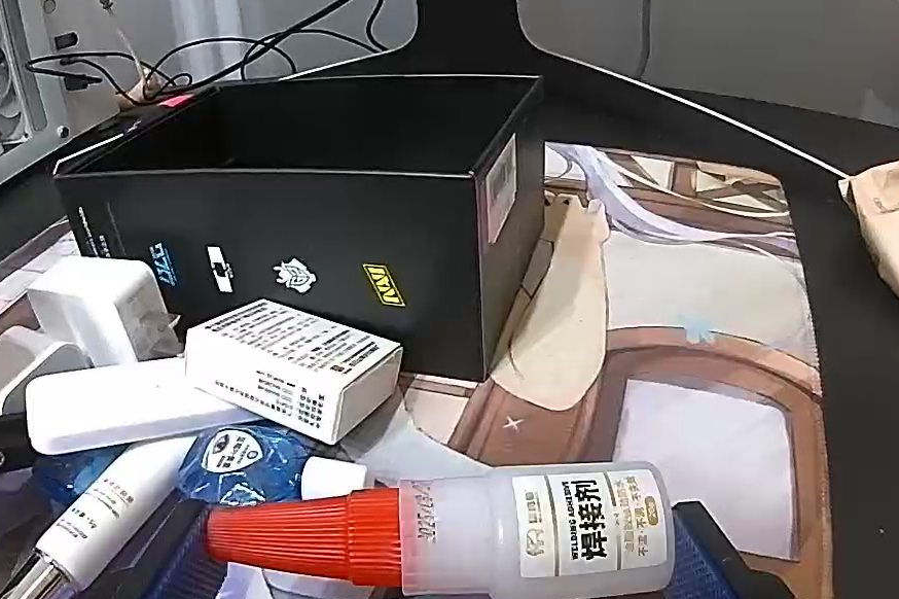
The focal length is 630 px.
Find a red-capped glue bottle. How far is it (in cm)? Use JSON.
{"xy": [513, 532], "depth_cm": 10.2}
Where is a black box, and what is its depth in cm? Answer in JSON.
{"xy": [375, 203], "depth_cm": 17.9}
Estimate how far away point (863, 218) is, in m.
0.248
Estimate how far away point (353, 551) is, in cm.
10.2
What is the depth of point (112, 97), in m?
0.554
